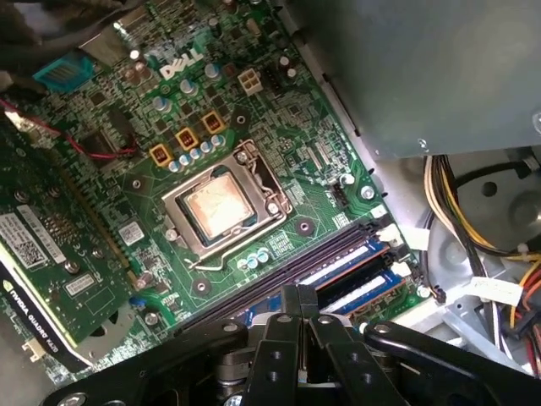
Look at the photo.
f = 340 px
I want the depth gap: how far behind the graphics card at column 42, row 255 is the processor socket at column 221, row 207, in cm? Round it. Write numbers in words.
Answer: Five centimetres.
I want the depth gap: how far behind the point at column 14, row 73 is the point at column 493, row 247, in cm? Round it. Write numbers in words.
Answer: Six centimetres.
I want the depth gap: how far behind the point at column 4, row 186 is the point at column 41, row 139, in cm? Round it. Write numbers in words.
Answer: Five centimetres.
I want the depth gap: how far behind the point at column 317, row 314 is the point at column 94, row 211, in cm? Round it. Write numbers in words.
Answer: Seven centimetres.
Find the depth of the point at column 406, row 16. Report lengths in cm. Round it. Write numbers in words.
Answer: Ten centimetres.
